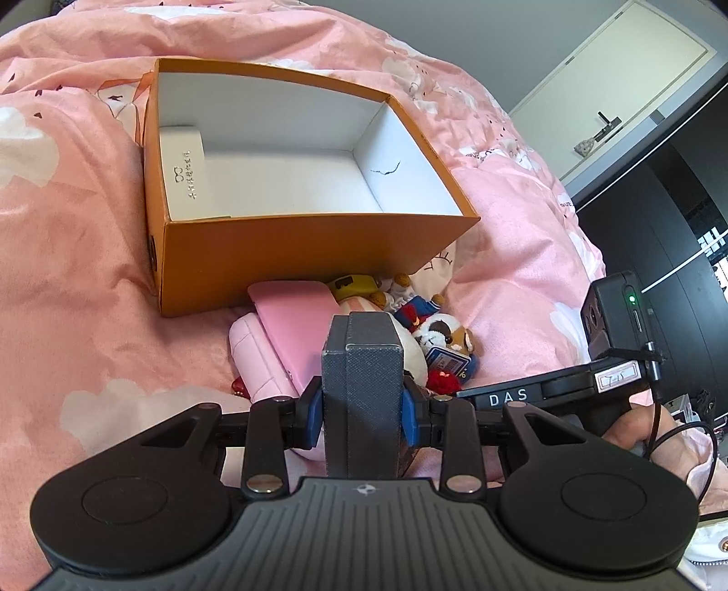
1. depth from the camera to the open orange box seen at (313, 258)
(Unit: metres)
0.249 m
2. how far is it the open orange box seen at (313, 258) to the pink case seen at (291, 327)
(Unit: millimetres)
54 mm
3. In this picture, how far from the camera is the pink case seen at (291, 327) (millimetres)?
230 mm
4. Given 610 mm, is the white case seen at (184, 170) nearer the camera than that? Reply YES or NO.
YES
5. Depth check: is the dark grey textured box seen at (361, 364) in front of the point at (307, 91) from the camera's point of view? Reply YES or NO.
YES
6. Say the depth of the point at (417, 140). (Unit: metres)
0.354 m
